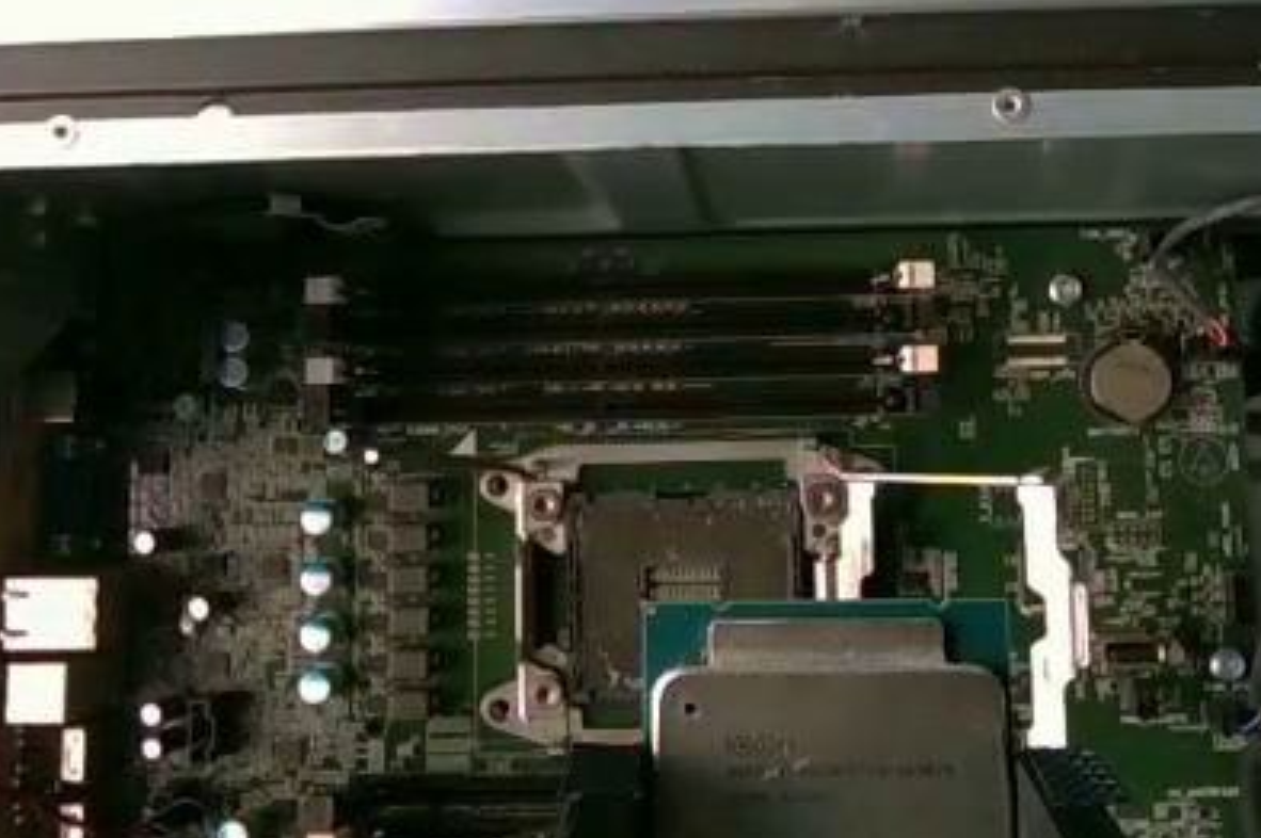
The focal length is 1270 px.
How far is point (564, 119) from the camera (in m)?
0.182
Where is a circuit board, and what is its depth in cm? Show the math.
Position in the image: (1009, 353)
Endpoints: (159, 571), (1247, 540)
Apparent size = √((1247 - 159)² + (571 - 540)²) = 1088 px
Actual size ≈ 27.8 cm
Depth = focal length × actual size / apparent size = 1270 × 27.8 / 1088 = 32.5 cm
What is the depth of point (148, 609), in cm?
32.3
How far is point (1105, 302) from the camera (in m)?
0.326
